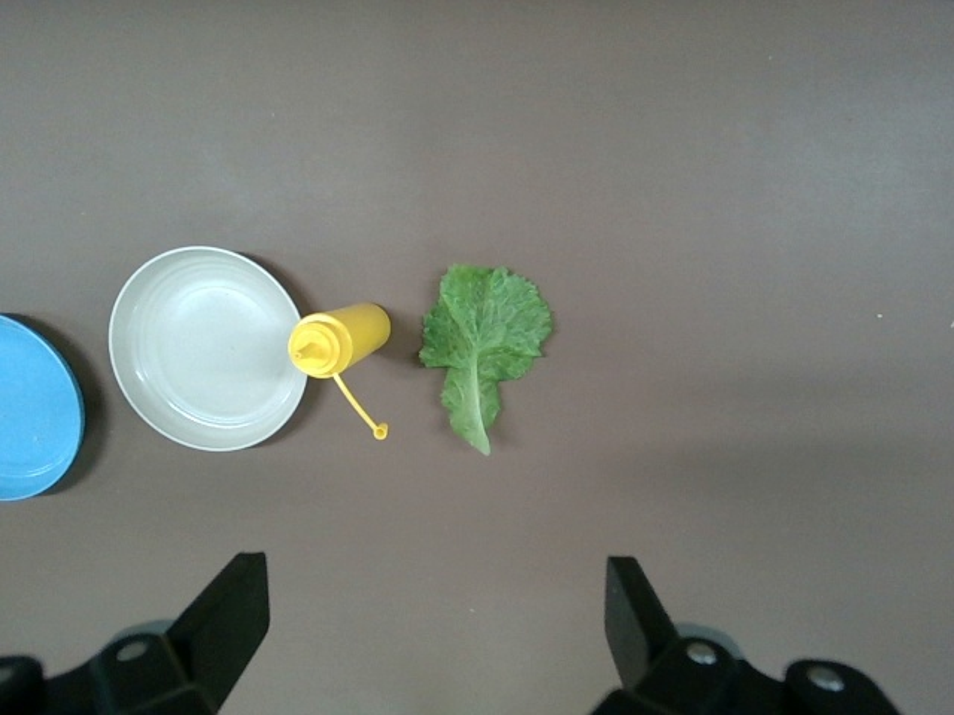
### If a line-scan sensor read this frame column by column starting from the right edge, which would it capture first, the yellow squeeze bottle seen at <330, 341> or the leaf?
the leaf

### Which would be the incorrect pick if the instruction was 'take the one on the left in this view', the yellow squeeze bottle seen at <330, 341> or the leaf?
the leaf

